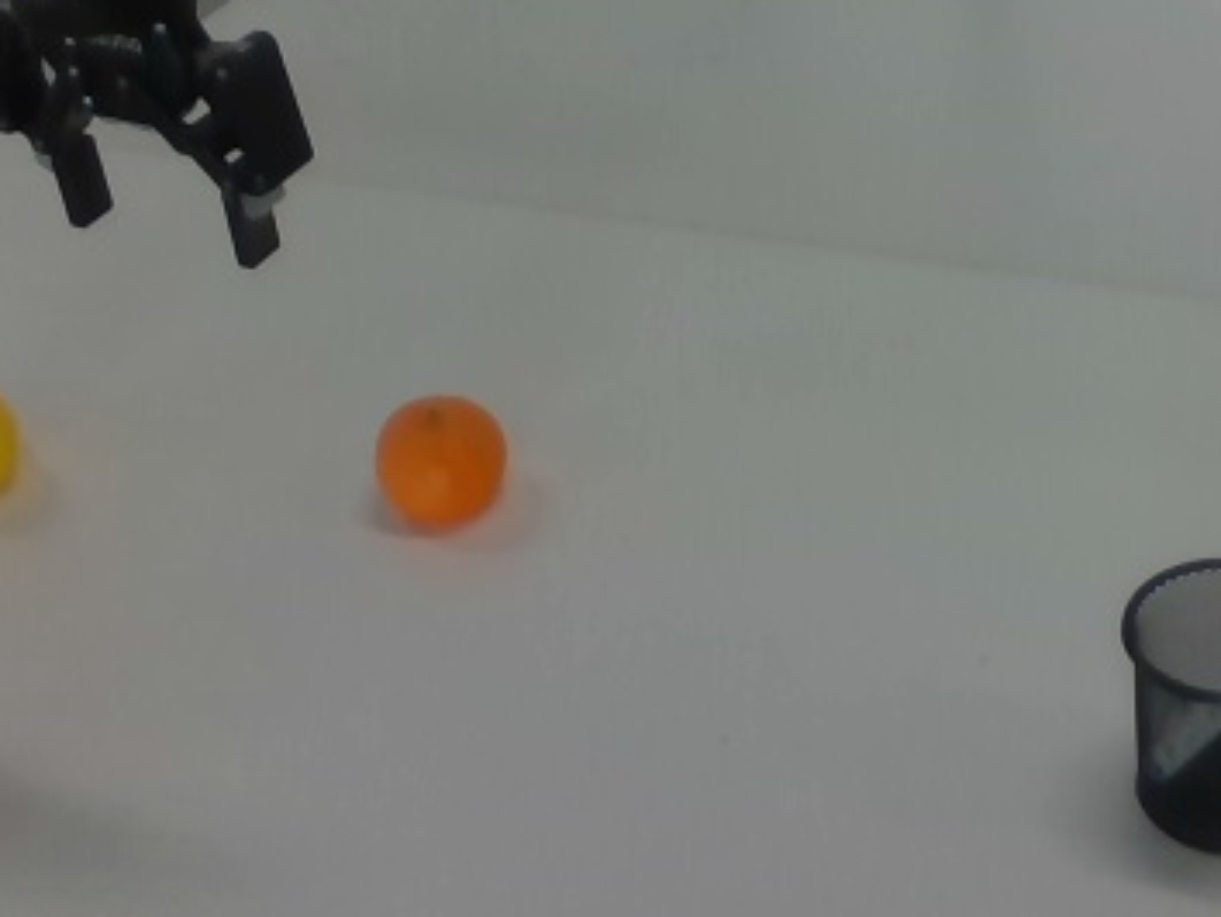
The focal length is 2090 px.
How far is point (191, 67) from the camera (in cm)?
83.7
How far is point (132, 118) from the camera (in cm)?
86.6
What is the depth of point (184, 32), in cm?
83.6
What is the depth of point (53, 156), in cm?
90.7
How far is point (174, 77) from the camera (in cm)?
84.0
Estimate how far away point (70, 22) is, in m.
0.813
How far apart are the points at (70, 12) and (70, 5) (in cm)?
0.3
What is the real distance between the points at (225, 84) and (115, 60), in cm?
5.7
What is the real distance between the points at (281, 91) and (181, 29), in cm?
4.6
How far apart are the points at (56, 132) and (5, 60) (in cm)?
3.6
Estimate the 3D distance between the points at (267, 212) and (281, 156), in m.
0.033
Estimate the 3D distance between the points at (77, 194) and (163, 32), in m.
0.120
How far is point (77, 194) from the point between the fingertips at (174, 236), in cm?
4.7
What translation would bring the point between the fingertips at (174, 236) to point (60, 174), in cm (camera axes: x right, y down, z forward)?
-4.8, -2.7, -0.4
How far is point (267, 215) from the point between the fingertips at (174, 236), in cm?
6.1
